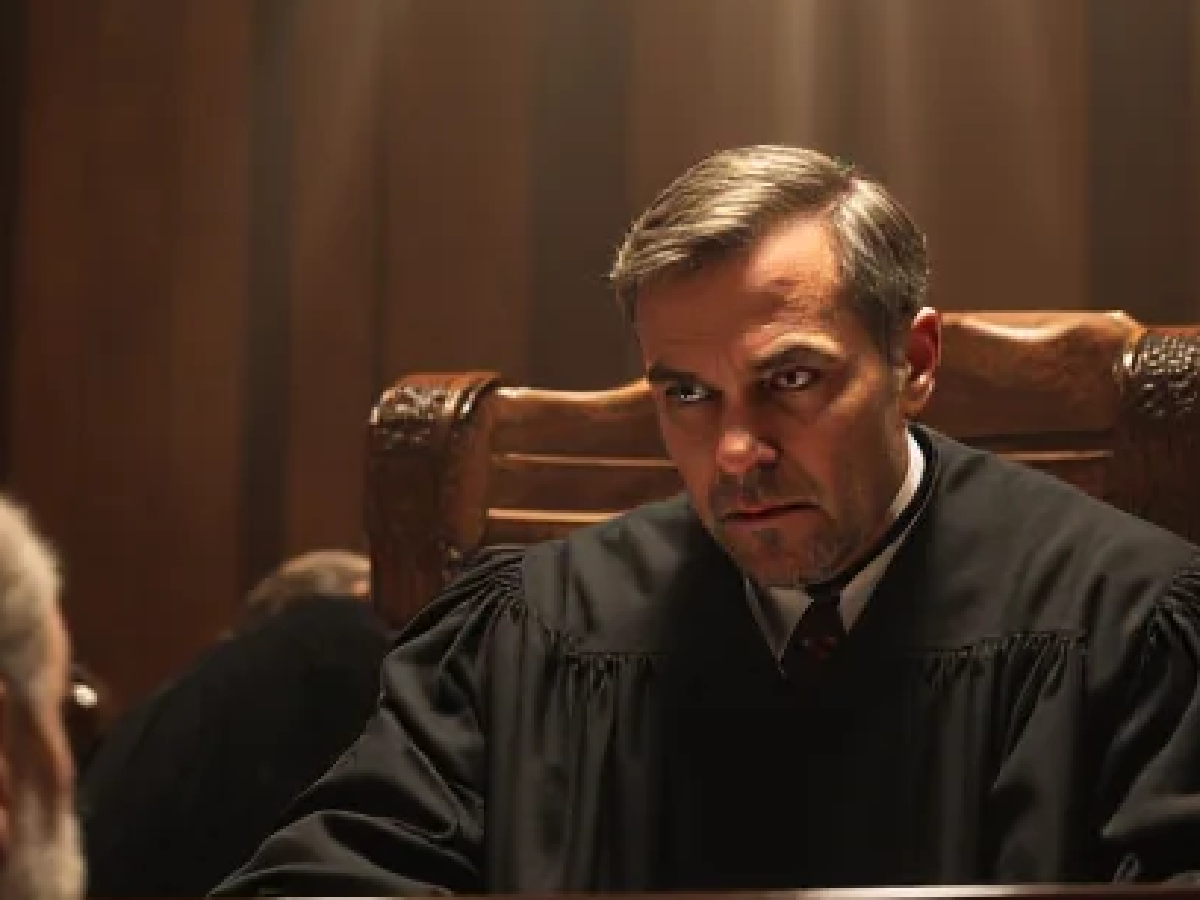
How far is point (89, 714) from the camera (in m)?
5.055
